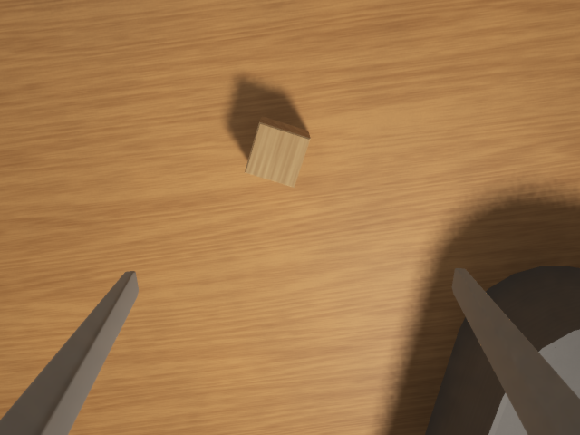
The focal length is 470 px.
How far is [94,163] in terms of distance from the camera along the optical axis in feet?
0.71

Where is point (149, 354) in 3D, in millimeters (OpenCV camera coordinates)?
(-74, 72, 250)

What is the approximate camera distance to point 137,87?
20.6cm

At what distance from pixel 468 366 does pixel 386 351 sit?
41 millimetres

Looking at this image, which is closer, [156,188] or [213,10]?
[213,10]

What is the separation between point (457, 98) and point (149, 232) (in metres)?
0.15

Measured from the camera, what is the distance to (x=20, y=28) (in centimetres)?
19.8

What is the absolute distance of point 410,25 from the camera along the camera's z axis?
19.9cm

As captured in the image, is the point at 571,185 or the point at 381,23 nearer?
the point at 381,23

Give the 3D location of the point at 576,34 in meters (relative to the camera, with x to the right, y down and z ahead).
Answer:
(0.122, -0.077, 0.201)

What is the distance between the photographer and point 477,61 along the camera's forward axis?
20.4cm

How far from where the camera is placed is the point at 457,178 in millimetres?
221

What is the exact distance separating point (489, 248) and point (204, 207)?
140 millimetres

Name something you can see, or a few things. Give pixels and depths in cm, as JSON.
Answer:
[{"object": "cube", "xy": [277, 151], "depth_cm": 19.4}]

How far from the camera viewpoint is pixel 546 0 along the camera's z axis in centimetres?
19.6

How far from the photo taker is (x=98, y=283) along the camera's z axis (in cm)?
23.6

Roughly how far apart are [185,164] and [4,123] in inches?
3.20
